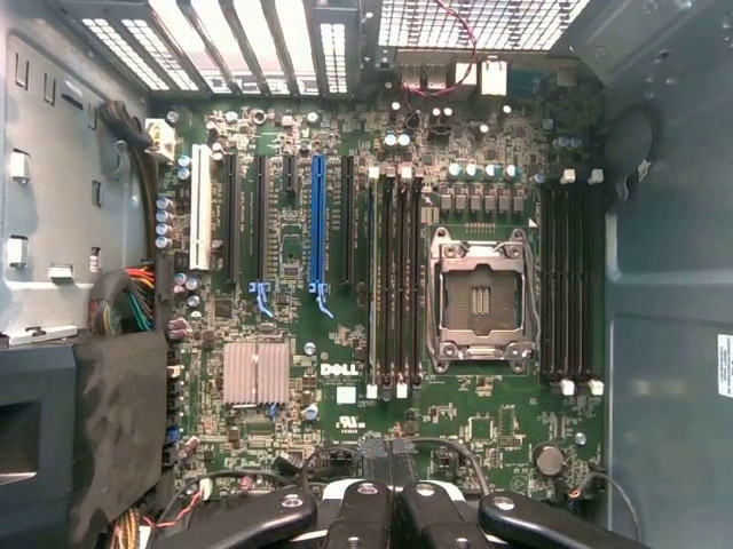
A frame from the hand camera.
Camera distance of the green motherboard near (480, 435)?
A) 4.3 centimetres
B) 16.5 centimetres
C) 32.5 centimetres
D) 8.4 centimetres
C

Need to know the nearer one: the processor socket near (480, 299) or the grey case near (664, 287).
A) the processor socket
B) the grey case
B

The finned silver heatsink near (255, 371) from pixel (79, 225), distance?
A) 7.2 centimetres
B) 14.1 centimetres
B

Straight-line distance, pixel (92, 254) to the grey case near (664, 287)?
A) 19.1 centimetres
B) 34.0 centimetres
B

